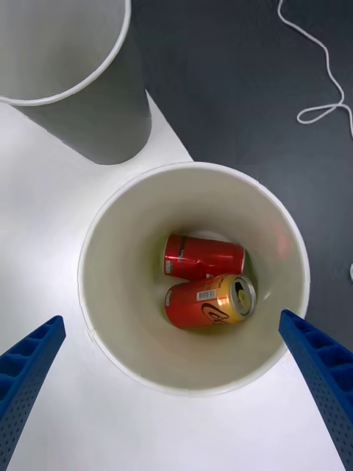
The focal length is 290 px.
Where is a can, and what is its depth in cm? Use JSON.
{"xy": [228, 298], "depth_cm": 35.1}
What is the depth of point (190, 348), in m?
0.35
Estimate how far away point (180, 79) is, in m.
1.31
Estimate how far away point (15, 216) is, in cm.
56.2
